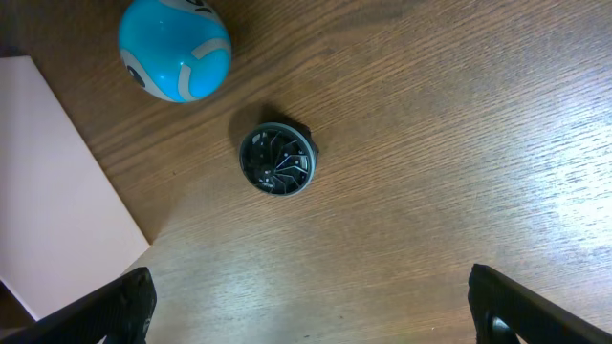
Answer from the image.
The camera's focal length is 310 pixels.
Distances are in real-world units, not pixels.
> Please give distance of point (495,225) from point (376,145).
10.0 centimeters.
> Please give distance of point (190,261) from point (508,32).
30.3 centimeters.
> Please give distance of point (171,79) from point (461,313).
27.3 centimeters.
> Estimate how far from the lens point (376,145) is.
20.8 centimeters.
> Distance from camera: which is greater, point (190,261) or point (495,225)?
Point (190,261).
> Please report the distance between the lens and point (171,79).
16.3 centimeters.
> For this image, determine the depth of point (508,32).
16.5 centimeters.
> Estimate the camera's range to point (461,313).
25.1 centimeters.
